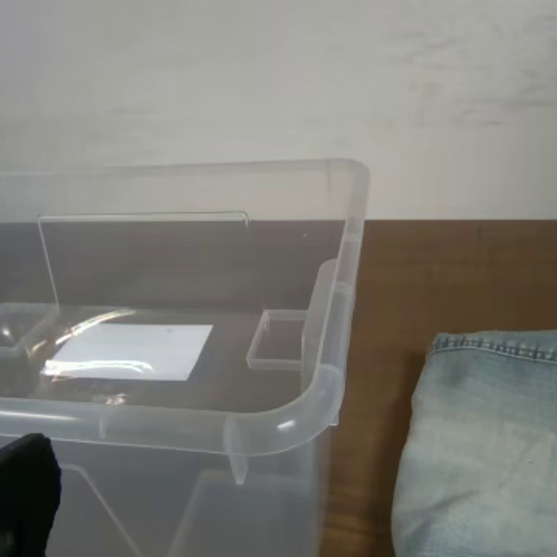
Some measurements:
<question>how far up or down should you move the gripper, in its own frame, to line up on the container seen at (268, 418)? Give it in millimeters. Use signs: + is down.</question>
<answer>33</answer>
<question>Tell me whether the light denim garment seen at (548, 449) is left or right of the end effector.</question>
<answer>right</answer>
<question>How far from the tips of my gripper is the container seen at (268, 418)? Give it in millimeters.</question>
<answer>62</answer>
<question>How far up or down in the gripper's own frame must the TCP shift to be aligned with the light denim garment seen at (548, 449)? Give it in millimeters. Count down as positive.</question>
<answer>116</answer>
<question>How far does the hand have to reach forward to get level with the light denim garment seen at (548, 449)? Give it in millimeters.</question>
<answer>125</answer>
